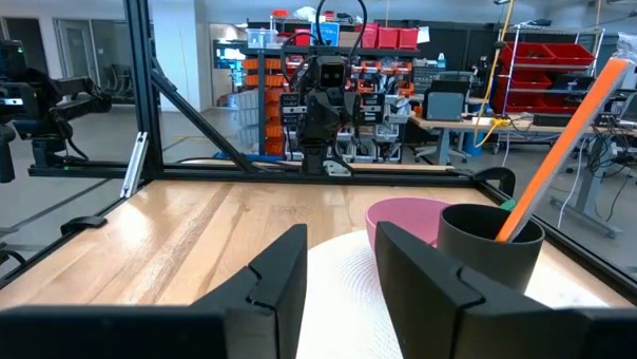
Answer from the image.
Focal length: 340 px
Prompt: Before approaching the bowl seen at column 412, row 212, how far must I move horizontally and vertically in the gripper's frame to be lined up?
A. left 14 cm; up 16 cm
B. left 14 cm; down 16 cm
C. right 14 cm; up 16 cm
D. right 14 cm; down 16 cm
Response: D. right 14 cm; down 16 cm

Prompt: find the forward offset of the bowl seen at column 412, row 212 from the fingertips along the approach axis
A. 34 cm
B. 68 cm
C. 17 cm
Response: A. 34 cm

